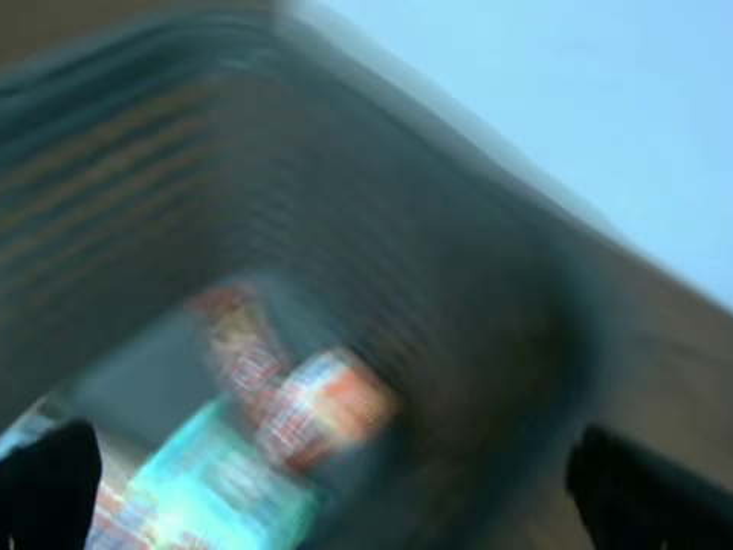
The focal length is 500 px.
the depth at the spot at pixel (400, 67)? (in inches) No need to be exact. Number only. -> 25
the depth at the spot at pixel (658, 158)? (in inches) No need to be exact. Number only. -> 20
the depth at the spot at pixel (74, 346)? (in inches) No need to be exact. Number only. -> 15
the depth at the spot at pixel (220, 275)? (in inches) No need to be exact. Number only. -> 18
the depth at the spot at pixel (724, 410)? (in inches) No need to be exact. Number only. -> 20
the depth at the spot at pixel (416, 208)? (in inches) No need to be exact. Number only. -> 11
